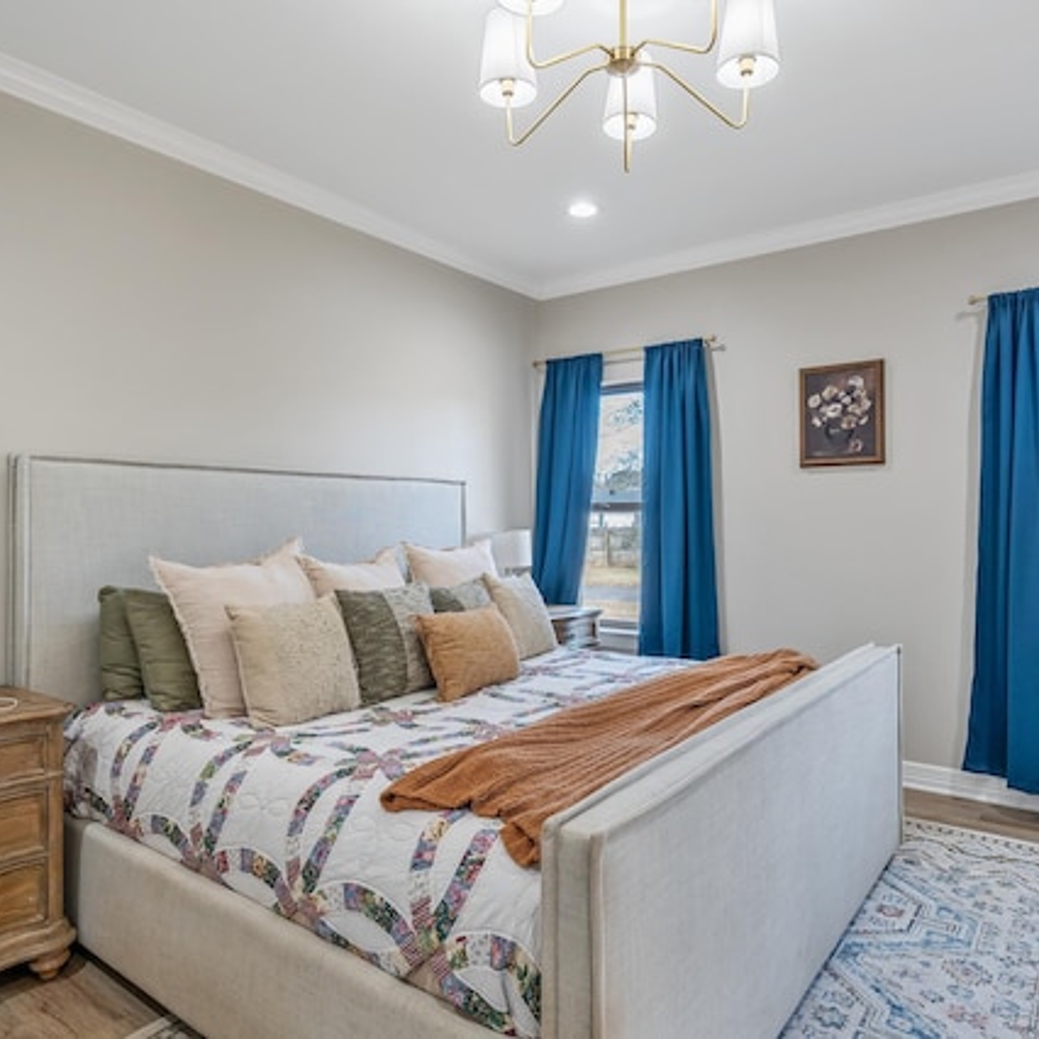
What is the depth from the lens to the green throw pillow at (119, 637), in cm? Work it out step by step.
Edge pixels: (111, 585), (123, 699)
True size across the view ≈ 38.3 cm
Size in pixels = sqrt((123 - 111)^2 + (699 - 585)^2) = 115 px
Focal length ≈ 790 px
Distance from the camera = focal length * true size / size in pixels = 790 * 38.3 / 115 = 263.1 cm
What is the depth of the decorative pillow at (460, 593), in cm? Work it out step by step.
Edge pixels: (430, 603), (488, 591)
True size across the view ≈ 23.8 cm
Size in pixels = sqrt((488 - 430)^2 + (603 - 591)^2) = 59 px
Distance from the camera = focal length * true size / size in pixels = 790 * 23.8 / 59 = 318.7 cm
